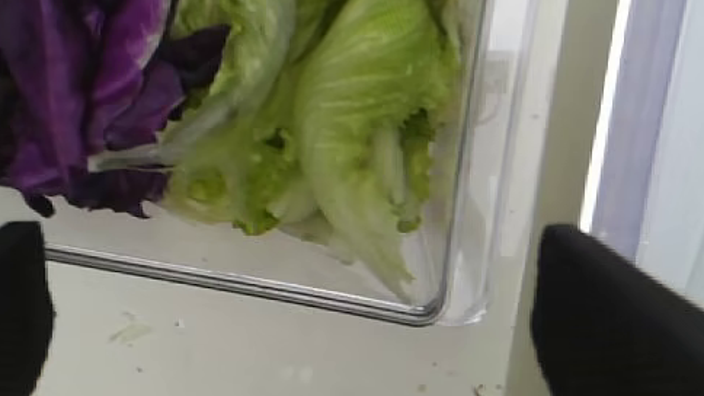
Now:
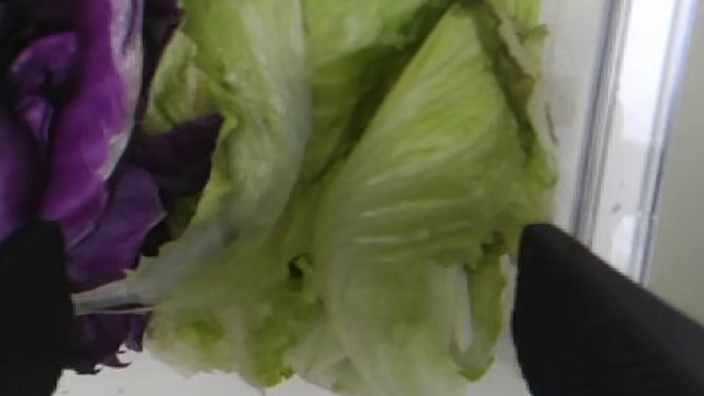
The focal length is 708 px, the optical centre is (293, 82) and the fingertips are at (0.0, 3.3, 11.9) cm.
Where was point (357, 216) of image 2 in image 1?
[323, 86]
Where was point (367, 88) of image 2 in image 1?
out of view
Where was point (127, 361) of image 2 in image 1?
[149, 214]
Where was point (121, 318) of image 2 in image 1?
[148, 175]
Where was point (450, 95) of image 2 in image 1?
[390, 2]
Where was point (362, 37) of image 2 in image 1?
out of view
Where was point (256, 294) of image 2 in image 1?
[250, 148]
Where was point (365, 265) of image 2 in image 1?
[328, 124]
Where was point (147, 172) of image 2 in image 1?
[172, 66]
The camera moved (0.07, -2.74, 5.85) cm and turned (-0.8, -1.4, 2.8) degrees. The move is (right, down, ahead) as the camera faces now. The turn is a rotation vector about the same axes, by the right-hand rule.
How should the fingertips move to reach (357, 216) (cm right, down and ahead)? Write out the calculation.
Same point in image 1: (323, 86)
Lens distortion: small
Corrected for the turn = (323, 86) rotated by (0.8, 1.4, -2.8) degrees = (340, 74)
Shift in y = 74 − 216 = -142 px
Pixels from centre = 74 − 82 = -8 px
Depth = (focal length × move down − pixels from centre × move ahead) ÷ shift = (708 × (-2.74) − (-8) × 5.85) ÷ (-142) = (-1939.92 − (-46.8)) ÷ (-142) = -1893.12 ÷ (-142) = 13.3 cm
Right of the camera = (x − centre x) × depth ÷ focal length = (357 − 293) × 13.3 ÷ 708 = 1.2 cm
Down from the camera = (y − centre y) × depth ÷ focal length = (216 − 82) × 13.3 ÷ 708 = 2.5 cm
Offset = (right, down, depth) − fingertips = (1.2, 2.5, 13.3) − (0.0, 3.3, 11.9) = (1.2, -0.8, 1.4) cm
Would the fingertips close on that exact spot? no
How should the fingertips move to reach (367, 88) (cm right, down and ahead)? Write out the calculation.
Same point in image 1: out of view, so can't triangulate
Depth by eye ≈ 13.0 cm
Right of the camera = (x − centre x) × depth ÷ focal length = (367 − 293) × 13.0 ÷ 708 = 1.4 cm
Down from the camera = (y − centre y) × depth ÷ focal length = (88 − 82) × 13.0 ÷ 708 = 0.1 cm
Offset = (right, down, depth) − fingertips = (1.4, 0.1, 13.0) − (0.0, 3.3, 11.9) = (1.4, -3.2, 1.1) cm
Would the fingertips close on that exact spot? no
